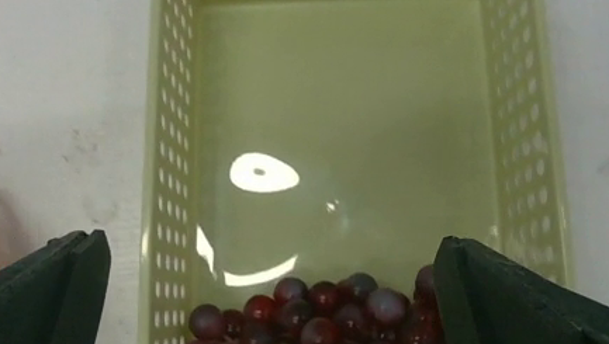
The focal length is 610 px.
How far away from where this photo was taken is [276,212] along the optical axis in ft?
1.269

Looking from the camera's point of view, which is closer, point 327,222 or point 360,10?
point 327,222

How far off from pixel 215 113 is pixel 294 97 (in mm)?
53

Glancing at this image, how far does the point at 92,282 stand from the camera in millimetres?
135

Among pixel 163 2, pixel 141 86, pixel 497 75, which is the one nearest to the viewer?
pixel 163 2

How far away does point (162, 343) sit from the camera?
1.026ft

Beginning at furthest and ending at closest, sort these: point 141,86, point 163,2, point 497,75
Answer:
1. point 141,86
2. point 497,75
3. point 163,2

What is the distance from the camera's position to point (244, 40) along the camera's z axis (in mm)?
412

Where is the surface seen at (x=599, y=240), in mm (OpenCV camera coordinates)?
(181, 42, 380)

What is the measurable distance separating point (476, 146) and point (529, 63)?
0.244 ft

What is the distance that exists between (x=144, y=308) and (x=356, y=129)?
17.8 cm

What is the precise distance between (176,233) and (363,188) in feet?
0.396

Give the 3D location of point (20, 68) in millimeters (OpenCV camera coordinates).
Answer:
(-197, -72, 413)

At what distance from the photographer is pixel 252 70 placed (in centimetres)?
40.7

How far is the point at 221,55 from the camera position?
40.9cm

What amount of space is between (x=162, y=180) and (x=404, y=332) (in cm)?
14.8

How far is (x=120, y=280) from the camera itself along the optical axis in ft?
1.248

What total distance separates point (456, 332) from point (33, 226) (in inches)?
12.99

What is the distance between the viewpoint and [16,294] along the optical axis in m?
0.097

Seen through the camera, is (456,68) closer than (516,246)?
No

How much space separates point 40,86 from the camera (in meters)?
0.409

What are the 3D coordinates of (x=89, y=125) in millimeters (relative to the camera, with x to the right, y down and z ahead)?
(-144, -31, 403)

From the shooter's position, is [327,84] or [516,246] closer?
[516,246]
